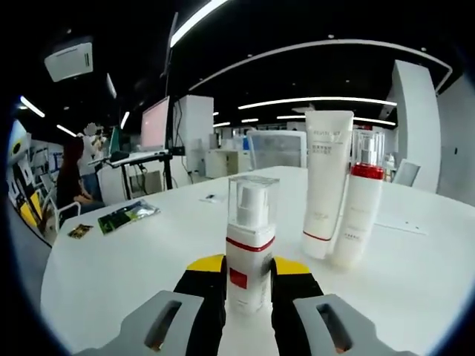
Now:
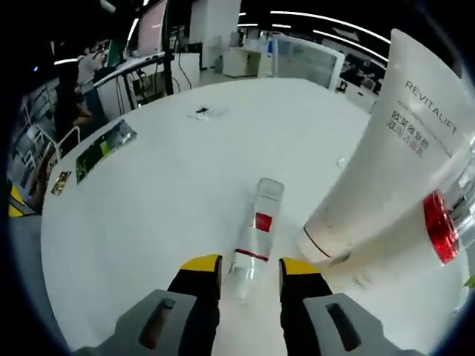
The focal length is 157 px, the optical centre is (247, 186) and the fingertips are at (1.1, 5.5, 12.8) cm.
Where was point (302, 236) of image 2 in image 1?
[305, 240]
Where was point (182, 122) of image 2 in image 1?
[195, 204]
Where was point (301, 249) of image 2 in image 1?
[306, 251]
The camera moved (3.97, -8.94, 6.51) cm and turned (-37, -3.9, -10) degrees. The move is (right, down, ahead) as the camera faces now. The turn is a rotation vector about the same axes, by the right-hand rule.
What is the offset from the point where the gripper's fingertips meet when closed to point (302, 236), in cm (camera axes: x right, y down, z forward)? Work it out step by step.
Same point in image 1: (305, 240)
Lens distortion: small
With the camera's turn undone = (305, 240) rotated by (37, 3.9, 10) degrees = (315, 146)
Parallax in y = 146 − 236 = -90 px
Pixels from centre = 146 − 186 = -40 px
Depth = (focal length × move down − pixels from centre × move ahead) ÷ parallax = (157 × (-8.94) − (-40) × 6.51) ÷ (-90) = (-1403.58 − (-260.4)) ÷ (-90) = -1143.18 ÷ (-90) = 12.7 cm
Right of the camera ≈ 4.8 cm
Down from the camera ≈ 4.4 cm
Offset = (right, down, depth) − fingertips = (4.8, 4.4, 12.7) − (1.1, 5.5, 12.8) = (3.7, -1.1, -0.1) cm
Would the fingertips close on that exact spot? maybe
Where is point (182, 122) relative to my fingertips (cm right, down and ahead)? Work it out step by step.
Same point in image 1: (195, 204)
Lens distortion: too large to triangulate
Depth by eye ≈ 26.3 cm
Right of the camera ≈ -12.4 cm
Down from the camera ≈ -12.1 cm
Offset = (right, down, depth) − fingertips = (-12.4, -12.1, 26.3) − (1.1, 5.5, 12.8) = (-13.5, -17.6, 13.5) cm
Would the fingertips close on that exact spot? no
